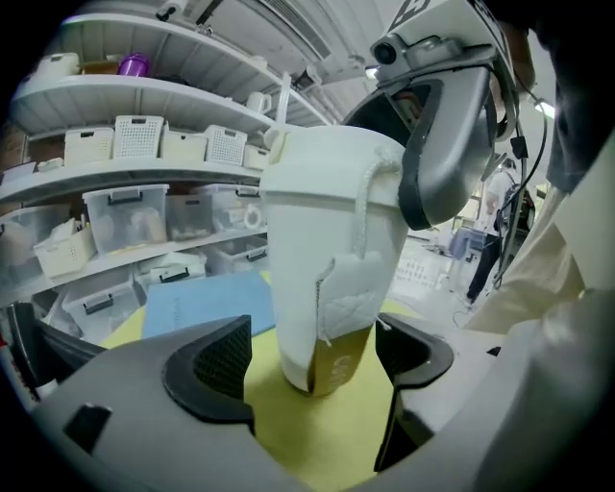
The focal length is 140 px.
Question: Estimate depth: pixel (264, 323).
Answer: 187 mm

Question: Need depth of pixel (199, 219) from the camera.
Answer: 690 mm

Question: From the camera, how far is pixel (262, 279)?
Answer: 287 mm

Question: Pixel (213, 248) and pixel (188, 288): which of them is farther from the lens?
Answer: Pixel (213, 248)

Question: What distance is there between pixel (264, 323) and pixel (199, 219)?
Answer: 799 mm

